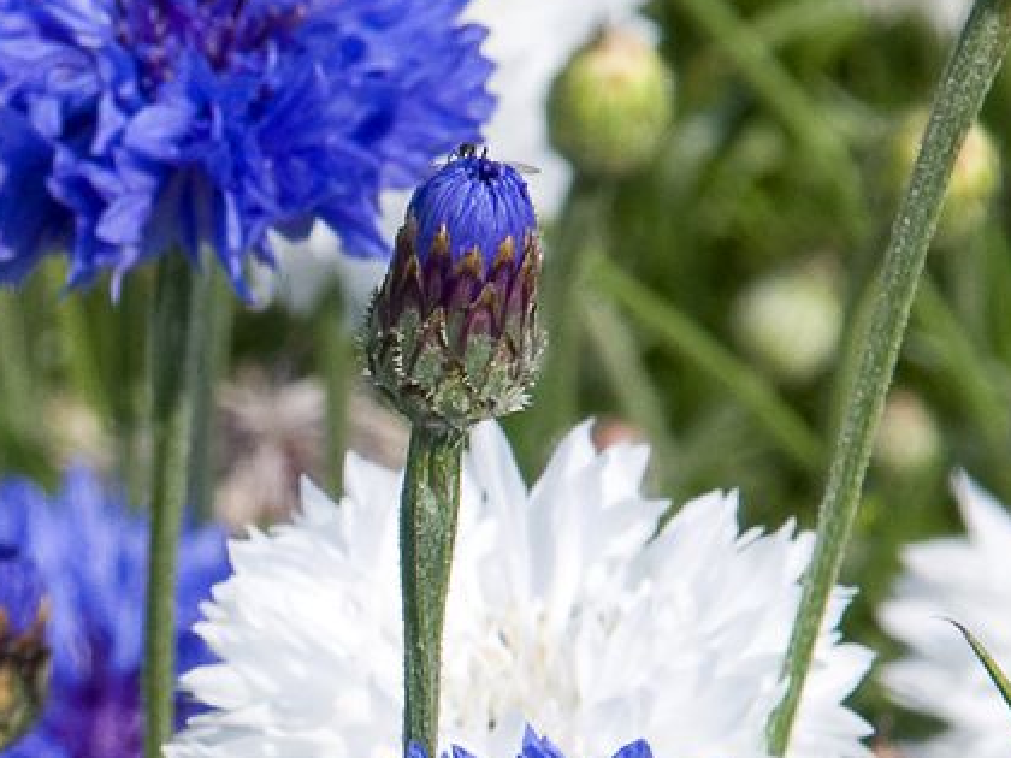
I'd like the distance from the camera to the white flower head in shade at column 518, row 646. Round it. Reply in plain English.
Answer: The white flower head in shade at column 518, row 646 is at a depth of 39 centimetres.
